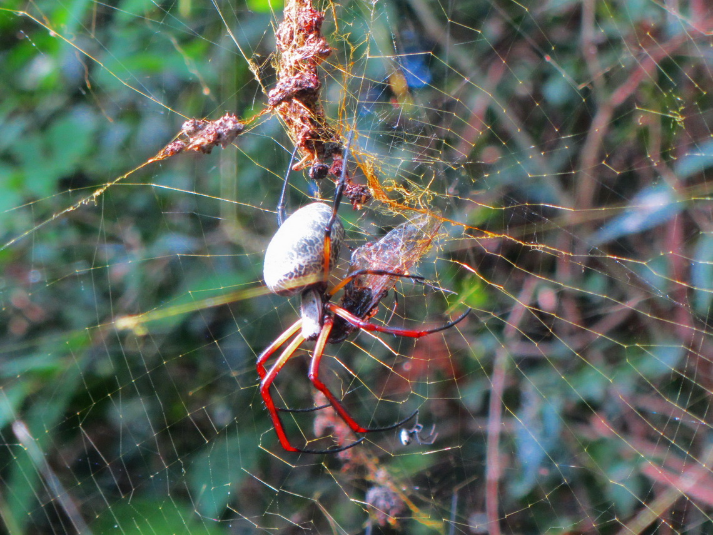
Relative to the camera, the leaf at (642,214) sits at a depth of 33 cm.
